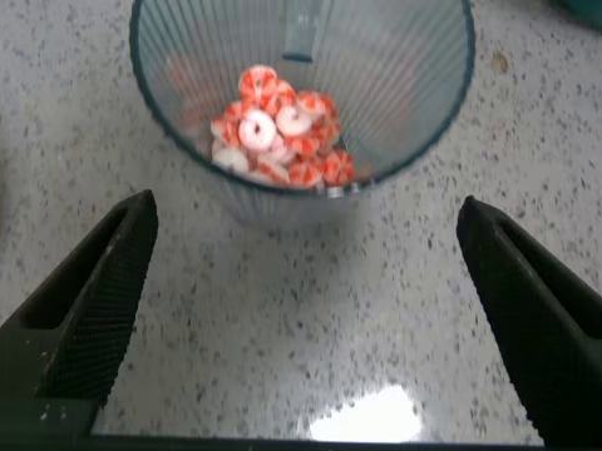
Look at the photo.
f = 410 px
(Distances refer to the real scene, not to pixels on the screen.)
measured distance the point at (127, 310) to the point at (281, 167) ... 0.095 meters
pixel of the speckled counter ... (304, 338)
